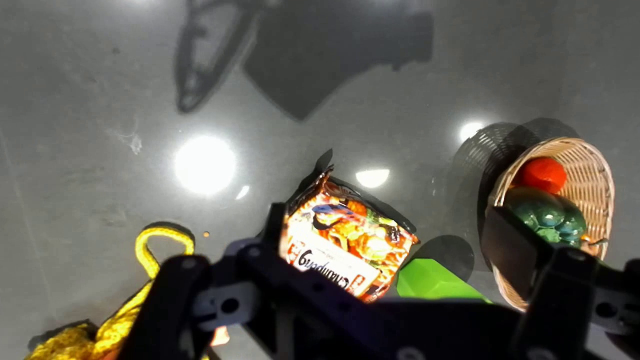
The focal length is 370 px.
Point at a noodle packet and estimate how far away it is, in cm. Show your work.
Location: (343, 241)
Endpoints: (291, 199), (391, 282)
Apparent span = √((391 − 291)² + (282 − 199)²) = 130 px
True span ≈ 15.5 cm
Depth = focal length × true span ÷ apparent span = 370 × 15.5 ÷ 130 = 44.1 cm
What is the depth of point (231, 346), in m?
0.460
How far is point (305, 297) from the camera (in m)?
0.087
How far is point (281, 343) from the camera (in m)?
0.099
